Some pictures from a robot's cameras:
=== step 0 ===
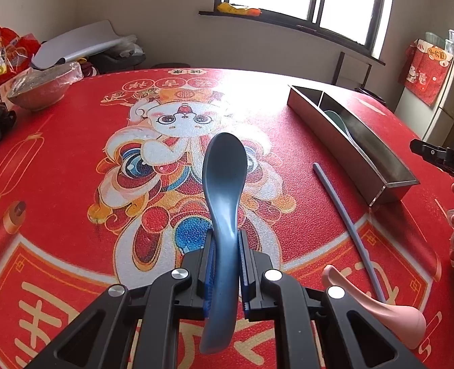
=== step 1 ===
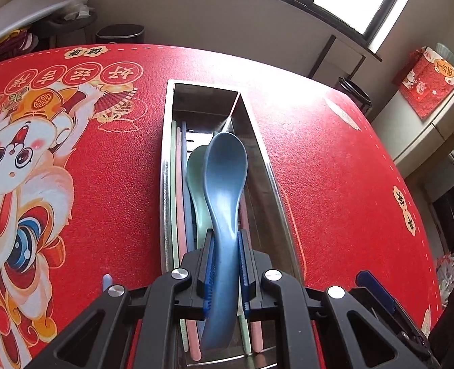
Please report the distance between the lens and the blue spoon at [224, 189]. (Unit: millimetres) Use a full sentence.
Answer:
Looking through the camera, the blue spoon at [224, 189] is about 136mm away.
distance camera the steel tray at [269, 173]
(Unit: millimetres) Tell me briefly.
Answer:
The steel tray at [269, 173] sits 178mm from the camera.
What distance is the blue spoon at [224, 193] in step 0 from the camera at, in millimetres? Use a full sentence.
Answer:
Along the camera's viewing axis, the blue spoon at [224, 193] in step 0 is 136mm out.
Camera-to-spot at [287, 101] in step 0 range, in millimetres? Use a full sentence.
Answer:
The z-distance from the camera to the spot at [287, 101] in step 0 is 381mm.
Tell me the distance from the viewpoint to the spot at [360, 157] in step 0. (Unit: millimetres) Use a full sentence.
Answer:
The picture puts the spot at [360, 157] in step 0 at a depth of 212mm.
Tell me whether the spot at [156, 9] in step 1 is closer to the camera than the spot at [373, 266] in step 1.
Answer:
No.
